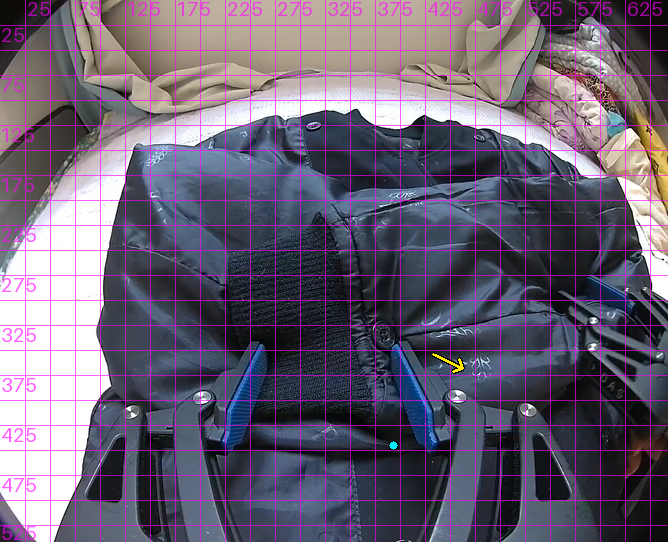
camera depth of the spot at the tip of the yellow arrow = 0.10 m.
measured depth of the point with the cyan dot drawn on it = 0.10 m.
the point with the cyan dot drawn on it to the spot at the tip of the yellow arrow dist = 0.05 m.
